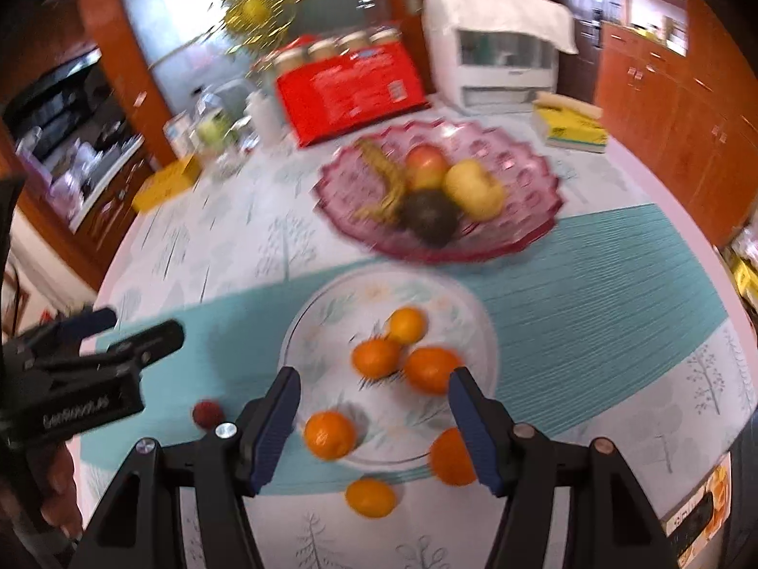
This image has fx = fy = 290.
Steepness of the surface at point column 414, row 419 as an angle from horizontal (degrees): 0
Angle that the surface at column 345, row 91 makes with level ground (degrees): 70
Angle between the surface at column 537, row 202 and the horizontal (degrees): 47
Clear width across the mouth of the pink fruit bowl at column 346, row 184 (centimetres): 26
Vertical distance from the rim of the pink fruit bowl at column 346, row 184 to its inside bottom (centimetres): 6
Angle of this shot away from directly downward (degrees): 36
